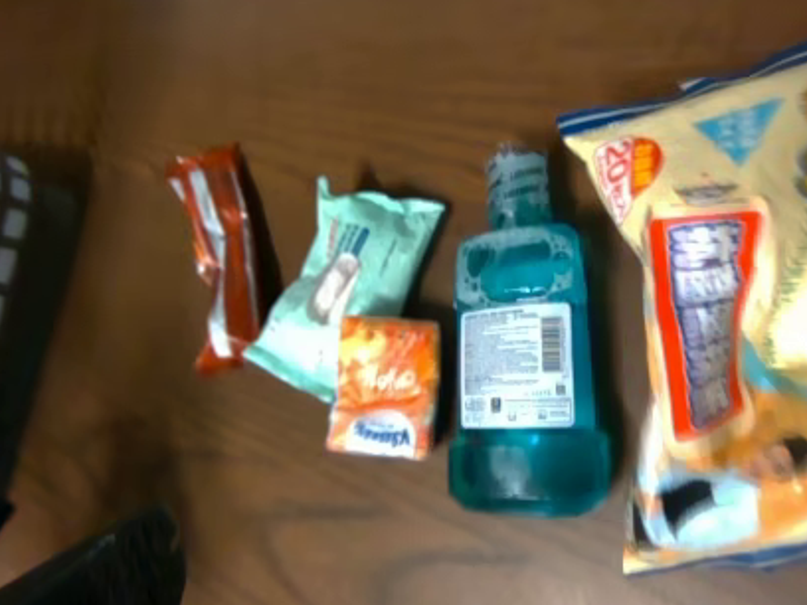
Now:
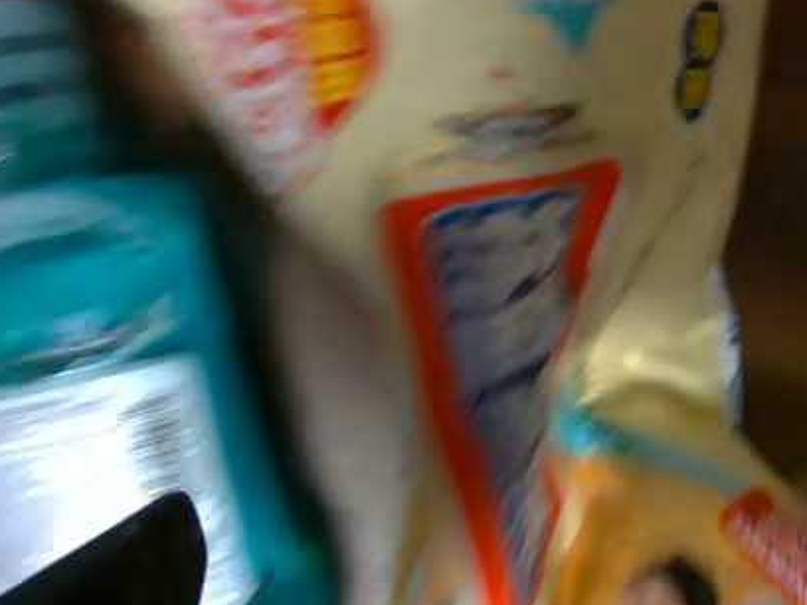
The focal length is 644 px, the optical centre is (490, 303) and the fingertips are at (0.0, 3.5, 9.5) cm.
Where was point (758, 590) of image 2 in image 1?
out of view
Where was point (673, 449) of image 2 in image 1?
out of view
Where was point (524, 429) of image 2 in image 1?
[702, 328]
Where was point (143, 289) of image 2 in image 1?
[557, 270]
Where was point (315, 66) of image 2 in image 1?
[636, 173]
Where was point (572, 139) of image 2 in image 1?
[735, 200]
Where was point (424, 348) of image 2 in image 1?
[659, 282]
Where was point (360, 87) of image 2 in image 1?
[650, 180]
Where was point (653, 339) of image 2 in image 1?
out of view
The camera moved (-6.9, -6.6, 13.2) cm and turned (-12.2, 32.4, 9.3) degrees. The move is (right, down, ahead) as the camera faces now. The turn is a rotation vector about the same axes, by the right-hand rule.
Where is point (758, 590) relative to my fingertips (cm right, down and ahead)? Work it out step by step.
In image 1: out of view, so can't triangulate
Estimated depth: about 13.3 cm
Right of the camera = (x - centre x) * depth / focal length = (758 - 490) * 13.3 / 644 = 5.5 cm
Down from the camera = (y - centre y) * depth / focal length = (590 - 303) * 13.3 / 644 = 5.9 cm
Offset = (right, down, depth) - fingertips = (5.5, 5.9, 13.3) - (0.0, 3.5, 9.5) = (5.5, 2.4, 3.8) cm
If I closed now, would that point be between the fingertips? no
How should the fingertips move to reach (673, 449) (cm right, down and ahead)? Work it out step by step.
In image 1: out of view, so can't triangulate
Estimated depth: about 15.2 cm
Right of the camera = (x - centre x) * depth / focal length = (673 - 490) * 15.2 / 644 = 4.3 cm
Down from the camera = (y - centre y) * depth / focal length = (449 - 303) * 15.2 / 644 = 3.4 cm
Offset = (right, down, depth) - fingertips = (4.3, 3.4, 15.2) - (0.0, 3.5, 9.5) = (4.3, -0.1, 5.7) cm
If I closed now, would that point be between the fingertips? no
